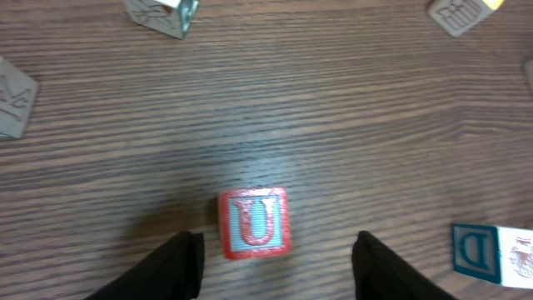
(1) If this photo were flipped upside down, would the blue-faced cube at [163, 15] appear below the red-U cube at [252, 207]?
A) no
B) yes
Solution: B) yes
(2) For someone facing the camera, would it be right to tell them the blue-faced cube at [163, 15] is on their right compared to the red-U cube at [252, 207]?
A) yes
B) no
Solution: A) yes
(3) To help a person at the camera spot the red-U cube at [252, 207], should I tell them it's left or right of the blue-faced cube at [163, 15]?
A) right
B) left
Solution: A) right
